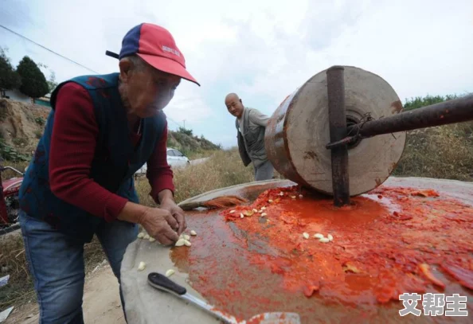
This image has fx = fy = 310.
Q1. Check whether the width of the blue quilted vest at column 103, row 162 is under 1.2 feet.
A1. no

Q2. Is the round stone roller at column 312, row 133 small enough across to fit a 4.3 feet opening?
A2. yes

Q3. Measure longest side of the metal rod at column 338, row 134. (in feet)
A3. 1.9 feet

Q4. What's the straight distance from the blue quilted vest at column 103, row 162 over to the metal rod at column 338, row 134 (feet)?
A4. 3.1 feet

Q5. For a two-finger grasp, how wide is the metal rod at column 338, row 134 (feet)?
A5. 0.2 feet

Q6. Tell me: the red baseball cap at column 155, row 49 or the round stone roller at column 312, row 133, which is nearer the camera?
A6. the red baseball cap

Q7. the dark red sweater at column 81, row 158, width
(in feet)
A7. 1.4 feet

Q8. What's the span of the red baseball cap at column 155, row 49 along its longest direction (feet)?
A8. 0.9 feet

